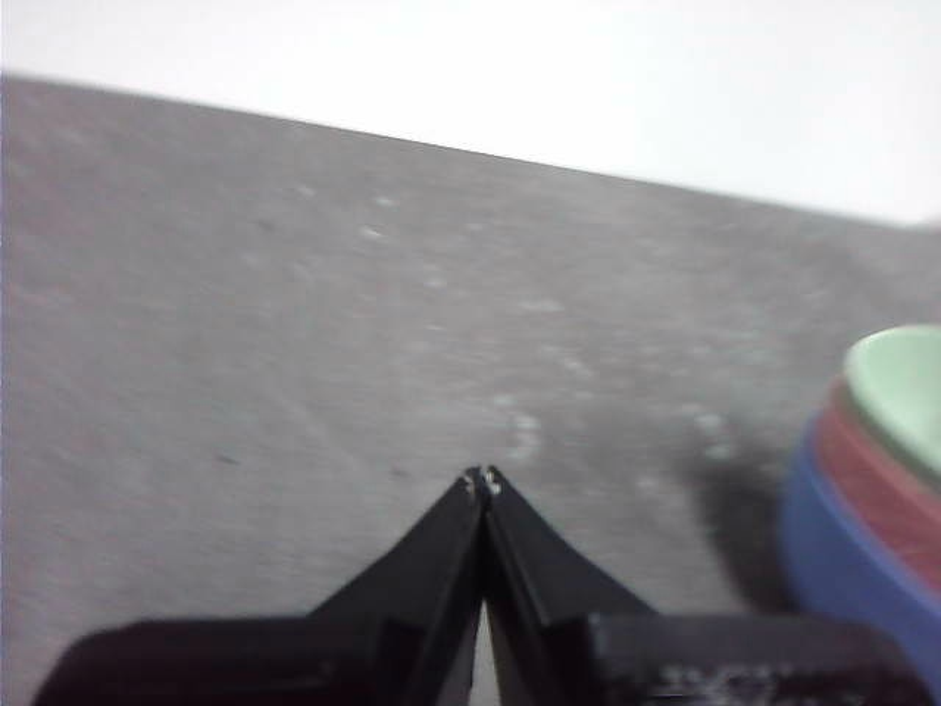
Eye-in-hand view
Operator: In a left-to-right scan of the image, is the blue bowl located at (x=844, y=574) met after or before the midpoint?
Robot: After
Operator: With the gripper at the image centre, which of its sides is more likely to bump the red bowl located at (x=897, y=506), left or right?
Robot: Right
